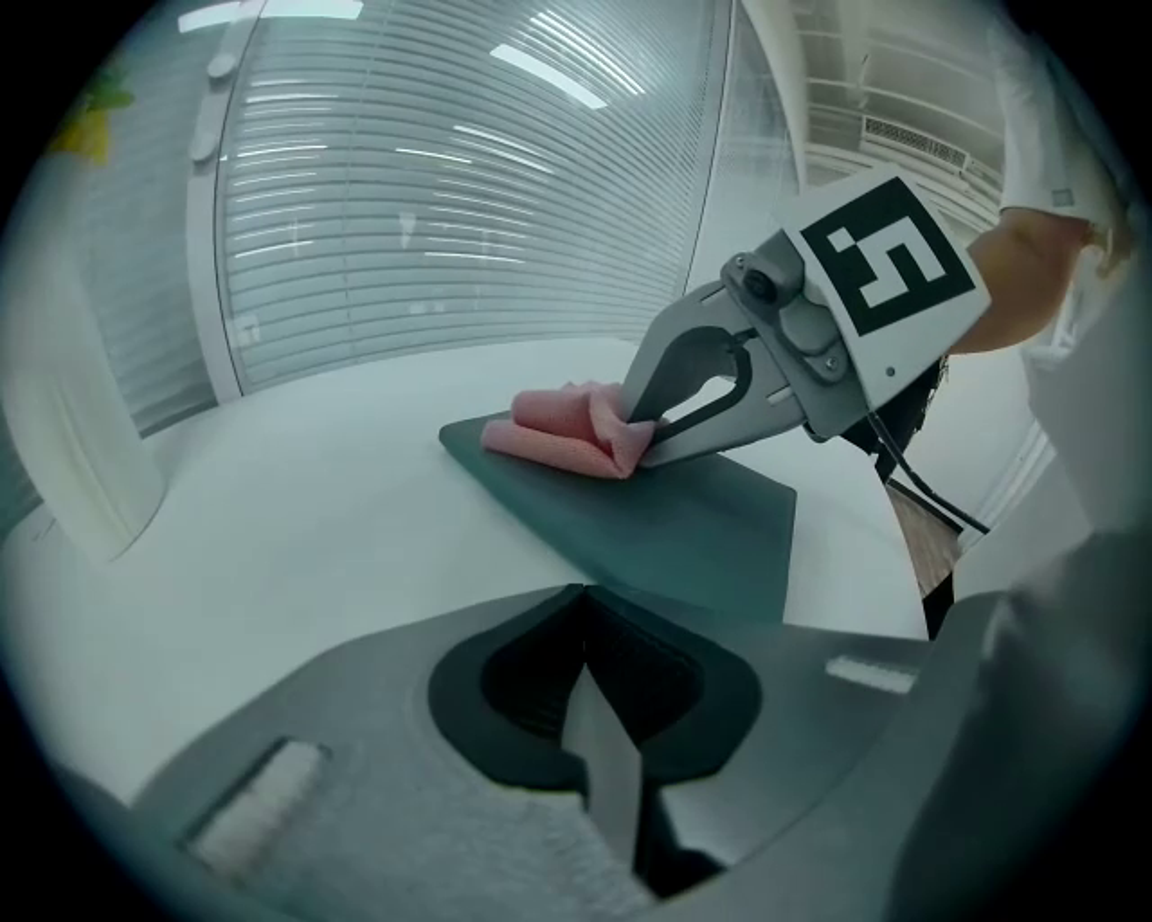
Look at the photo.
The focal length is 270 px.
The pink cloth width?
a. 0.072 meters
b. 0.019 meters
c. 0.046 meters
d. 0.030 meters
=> c
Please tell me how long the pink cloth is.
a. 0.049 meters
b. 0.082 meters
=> b
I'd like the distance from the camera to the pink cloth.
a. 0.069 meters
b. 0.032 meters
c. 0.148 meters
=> c
